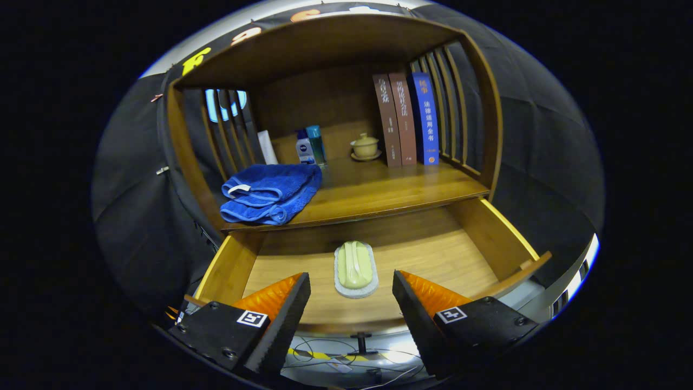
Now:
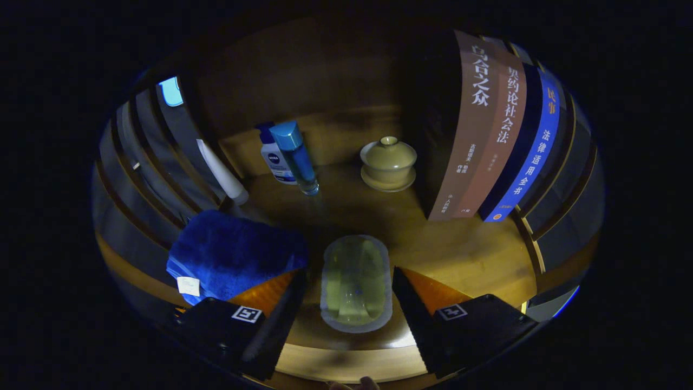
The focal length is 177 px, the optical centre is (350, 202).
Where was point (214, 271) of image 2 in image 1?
[266, 176]
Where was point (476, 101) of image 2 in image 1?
[384, 101]
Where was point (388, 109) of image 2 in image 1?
[363, 122]
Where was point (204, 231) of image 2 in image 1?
[261, 167]
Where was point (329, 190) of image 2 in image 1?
[333, 165]
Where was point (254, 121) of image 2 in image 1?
[291, 129]
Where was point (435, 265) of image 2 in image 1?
[392, 178]
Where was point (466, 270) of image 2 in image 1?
[413, 178]
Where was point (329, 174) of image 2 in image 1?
[333, 160]
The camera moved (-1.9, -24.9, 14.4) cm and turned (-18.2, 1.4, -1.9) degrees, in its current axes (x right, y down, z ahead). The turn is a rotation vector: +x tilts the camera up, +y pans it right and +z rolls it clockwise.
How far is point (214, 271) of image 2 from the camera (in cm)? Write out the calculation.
Match in image 1: (266, 176)
Lens distortion: too large to triangulate
Depth by eye ≈ 14.0 cm
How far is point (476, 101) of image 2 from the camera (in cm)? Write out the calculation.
Match in image 1: (384, 101)
Lens distortion: too large to triangulate
Depth by eye ≈ 8.6 cm
